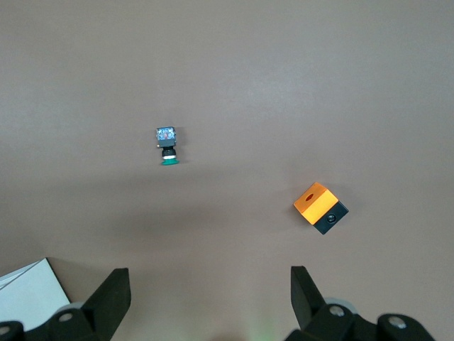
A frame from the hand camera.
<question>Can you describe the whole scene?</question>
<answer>A smooth grey surface fills most of the view, with a small blue, black and teal item above the middle and an orange and dark block to the right. Two black gripper fingers reach in from the bottom edge. A white, flat-sided object is partly visible in the lower left corner.</answer>
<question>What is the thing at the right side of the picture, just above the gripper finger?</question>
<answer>An orange and dark block-like object</answer>
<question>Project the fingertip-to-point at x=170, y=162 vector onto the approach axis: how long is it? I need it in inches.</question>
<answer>16.8 inches.</answer>
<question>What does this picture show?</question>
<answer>It shows a plain grey surface with a few small objects on it, seen from above between two dark gripper fingers.</answer>
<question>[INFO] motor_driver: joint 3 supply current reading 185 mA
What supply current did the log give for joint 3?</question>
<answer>185 mA</answer>
